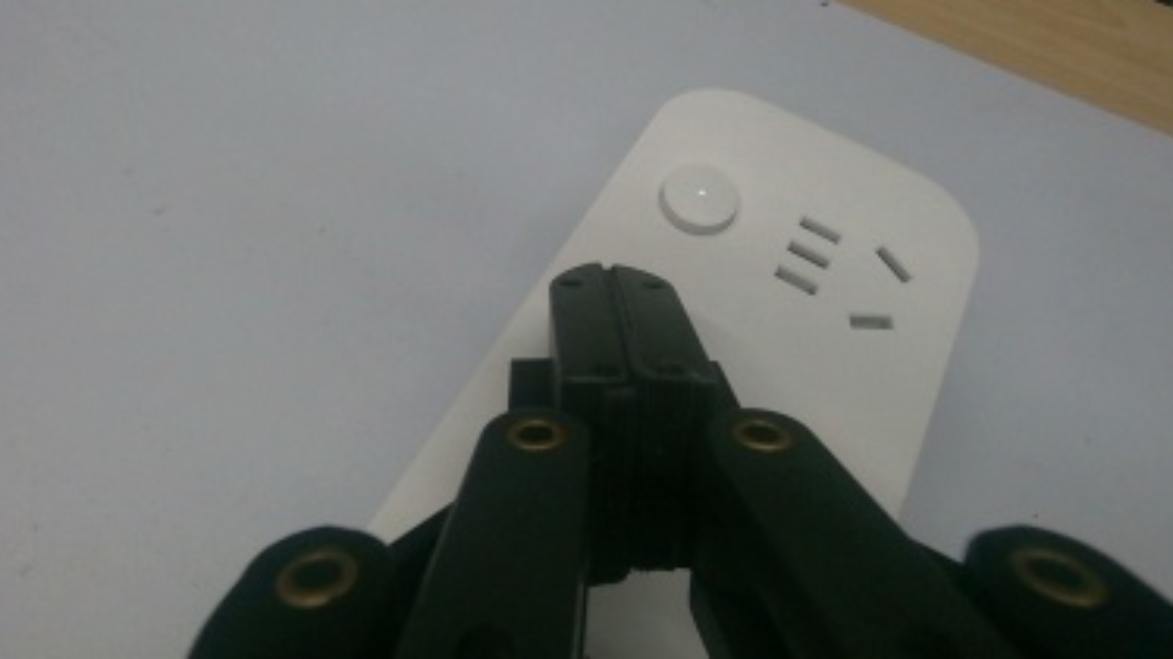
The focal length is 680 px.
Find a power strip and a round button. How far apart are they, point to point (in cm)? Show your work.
Power strip: pixel (810, 243), depth ≈ 12.6 cm
Round button: pixel (697, 196), depth ≈ 12.7 cm
Gap in the image plane ≈ 2.2 cm
Depth gap = 12.7 - 12.6 = 0.1 cm
Total distance = sqrt(gap in the image plane^2 + depth gap^2) = sqrt(2.2^2 + 0.1^2) = 2.2 cm
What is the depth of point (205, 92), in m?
0.171
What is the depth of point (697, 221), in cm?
12.4
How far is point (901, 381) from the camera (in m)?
0.115
